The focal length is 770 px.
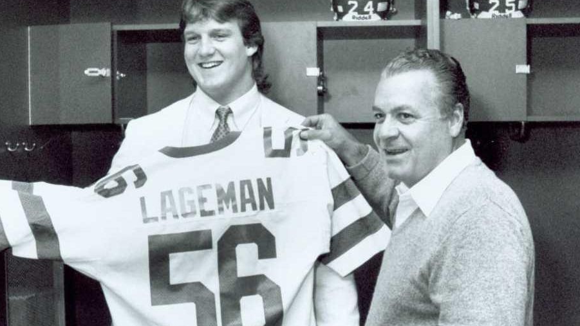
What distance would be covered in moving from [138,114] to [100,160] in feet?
0.93

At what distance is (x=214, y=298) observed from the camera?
6.51 ft

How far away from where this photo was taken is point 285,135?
199 cm

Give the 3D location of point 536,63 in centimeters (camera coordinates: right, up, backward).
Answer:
(90, 36, -284)

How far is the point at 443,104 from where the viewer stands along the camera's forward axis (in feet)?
4.69

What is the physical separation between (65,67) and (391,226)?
122 centimetres

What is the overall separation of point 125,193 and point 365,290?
3.98 feet

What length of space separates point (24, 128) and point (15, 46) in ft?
0.87

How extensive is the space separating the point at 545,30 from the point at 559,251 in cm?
81

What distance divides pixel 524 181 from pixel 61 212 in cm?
173

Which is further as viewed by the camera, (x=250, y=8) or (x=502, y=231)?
(x=250, y=8)

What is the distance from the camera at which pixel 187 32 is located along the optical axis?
2077 mm

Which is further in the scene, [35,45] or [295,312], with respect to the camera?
[35,45]

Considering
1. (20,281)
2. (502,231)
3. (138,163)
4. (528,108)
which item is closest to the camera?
(502,231)

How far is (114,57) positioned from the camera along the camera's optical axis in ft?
8.38

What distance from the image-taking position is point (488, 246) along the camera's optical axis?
1.20 metres

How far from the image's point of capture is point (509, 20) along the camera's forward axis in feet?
8.17

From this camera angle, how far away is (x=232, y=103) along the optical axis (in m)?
2.11

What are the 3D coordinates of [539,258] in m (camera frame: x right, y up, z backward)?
(0.93, -0.35, -2.89)

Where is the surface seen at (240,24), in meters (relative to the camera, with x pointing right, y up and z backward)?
(-0.13, 0.37, -2.09)

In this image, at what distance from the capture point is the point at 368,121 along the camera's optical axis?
269cm

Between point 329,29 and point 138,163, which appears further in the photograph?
point 329,29

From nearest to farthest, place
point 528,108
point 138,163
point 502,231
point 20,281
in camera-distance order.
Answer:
point 502,231 → point 138,163 → point 20,281 → point 528,108
